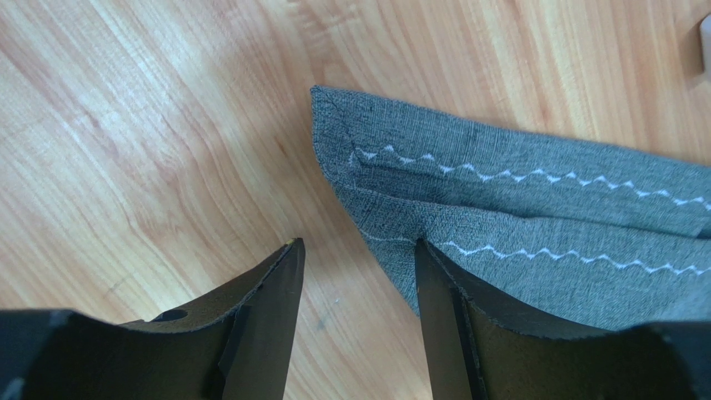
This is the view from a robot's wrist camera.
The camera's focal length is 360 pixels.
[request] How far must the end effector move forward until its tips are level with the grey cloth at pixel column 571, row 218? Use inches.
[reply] 1.2 in
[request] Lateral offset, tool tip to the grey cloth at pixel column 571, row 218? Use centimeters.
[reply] 10.8 cm right
